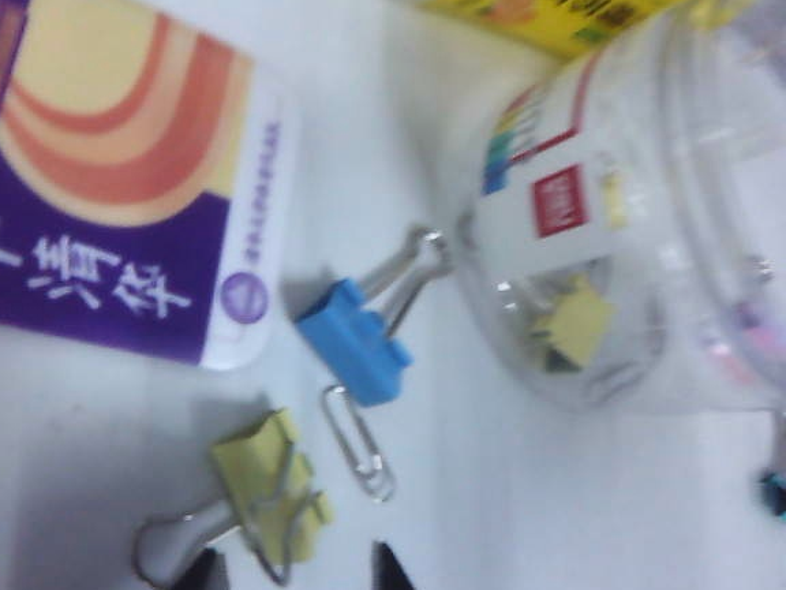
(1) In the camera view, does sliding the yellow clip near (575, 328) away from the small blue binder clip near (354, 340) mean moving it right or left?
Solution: right
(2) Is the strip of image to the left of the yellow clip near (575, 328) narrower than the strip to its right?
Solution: no
